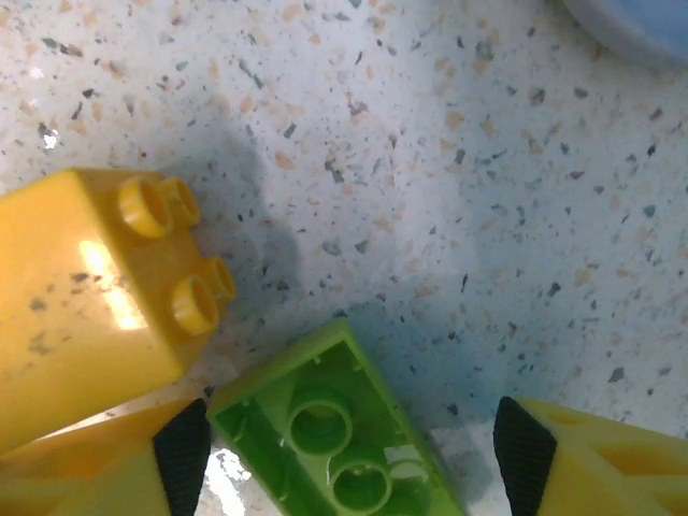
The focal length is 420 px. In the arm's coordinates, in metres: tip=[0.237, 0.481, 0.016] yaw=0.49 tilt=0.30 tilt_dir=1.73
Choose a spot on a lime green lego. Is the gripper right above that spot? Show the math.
Lime green lego: pixel (316, 424)
Spot straight below the gripper: (351, 418)
Error right in the picture: about -0.008 m
Error up in the picture: about 0.000 m
Picture right, in the arm's axes = (cos(yaw), sin(yaw)) = (cos(0.49), sin(0.49)) = (0.882, 0.471)
Picture up, in the arm's axes = (-sin(yaw), cos(yaw)) = (-0.471, 0.882)
Move = error right * picture right + error up * picture up = -0.008 * (0.882, 0.471) + 0.000 * (-0.471, 0.882) = (-0.007, -0.004) m
New position = tip + move = (0.237, 0.481) + (-0.007, -0.004) = (0.230, 0.477) m
Distance to move = sqrt((-0.007)^2 + (-0.004)^2) = 0.008 m
Lined up (within 0.02 m)? 0.008 < 0.02, so yes
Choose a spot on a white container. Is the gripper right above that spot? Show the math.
White container: pixel (646, 31)
Spot straight below the gripper: (351, 418)
Error right in the picture: about 0.051 m
Error up in the picture: about 0.076 m
Picture right, in the arm's axes = (cos(yaw), sin(yaw)) = (cos(0.49), sin(0.49)) = (0.882, 0.471)
Picture up, in the arm's axes = (-sin(yaw), cos(yaw)) = (-0.471, 0.882)
Move = error right * picture right + error up * picture up = 0.051 * (0.882, 0.471) + 0.076 * (-0.471, 0.882) = (0.009, 0.091) m
New position = tip + move = (0.237, 0.481) + (0.009, 0.091) = (0.246, 0.572) m
Distance to move = sqrt(0.009^2 + 0.091^2) = 0.091 m
Lined up (within 0.02 m)? 0.091 >= 0.02, so no
